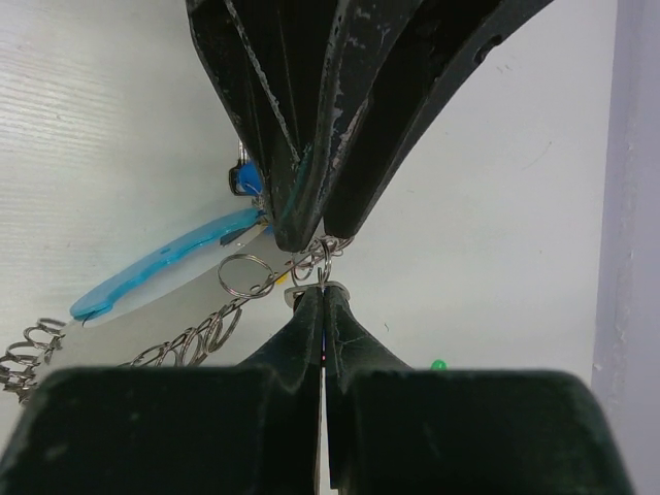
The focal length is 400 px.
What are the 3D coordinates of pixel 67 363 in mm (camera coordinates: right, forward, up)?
(-147, 222, -64)

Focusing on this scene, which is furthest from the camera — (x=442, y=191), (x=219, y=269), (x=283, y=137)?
(x=442, y=191)

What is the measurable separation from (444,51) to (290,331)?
8.1 cm

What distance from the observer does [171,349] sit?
0.246 meters

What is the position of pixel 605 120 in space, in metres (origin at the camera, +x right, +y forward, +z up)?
(0.380, 0.549, 0.178)

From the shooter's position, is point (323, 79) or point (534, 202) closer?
point (323, 79)

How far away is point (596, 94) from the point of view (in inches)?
20.92

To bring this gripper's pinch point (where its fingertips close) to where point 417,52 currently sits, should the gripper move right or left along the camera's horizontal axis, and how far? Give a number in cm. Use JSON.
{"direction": "right", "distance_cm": 2.5}

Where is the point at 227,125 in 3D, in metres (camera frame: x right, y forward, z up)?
(-0.068, 0.265, 0.082)

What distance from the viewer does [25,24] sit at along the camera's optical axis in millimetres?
205

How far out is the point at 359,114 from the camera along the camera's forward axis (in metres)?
0.101

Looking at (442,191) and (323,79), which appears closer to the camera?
(323,79)

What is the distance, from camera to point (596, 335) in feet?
1.863

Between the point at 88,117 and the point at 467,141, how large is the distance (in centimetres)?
32.3

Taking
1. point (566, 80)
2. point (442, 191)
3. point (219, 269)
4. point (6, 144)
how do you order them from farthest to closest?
point (566, 80), point (442, 191), point (219, 269), point (6, 144)

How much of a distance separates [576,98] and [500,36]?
1.650 feet

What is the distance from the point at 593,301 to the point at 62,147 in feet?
2.060

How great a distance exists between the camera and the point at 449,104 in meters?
0.378

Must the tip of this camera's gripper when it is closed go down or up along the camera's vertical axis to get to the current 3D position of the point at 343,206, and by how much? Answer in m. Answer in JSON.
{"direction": "up", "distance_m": 0.032}

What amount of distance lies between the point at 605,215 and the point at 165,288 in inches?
23.31

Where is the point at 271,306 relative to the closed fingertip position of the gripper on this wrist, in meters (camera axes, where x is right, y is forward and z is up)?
(-0.040, 0.139, -0.025)

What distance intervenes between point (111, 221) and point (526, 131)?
0.426 metres

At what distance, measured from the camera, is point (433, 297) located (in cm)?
38.0

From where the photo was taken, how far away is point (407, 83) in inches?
4.39

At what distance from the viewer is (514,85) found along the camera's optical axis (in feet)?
1.420

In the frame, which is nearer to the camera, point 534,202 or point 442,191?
point 442,191

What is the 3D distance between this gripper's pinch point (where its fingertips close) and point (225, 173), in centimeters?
15.0
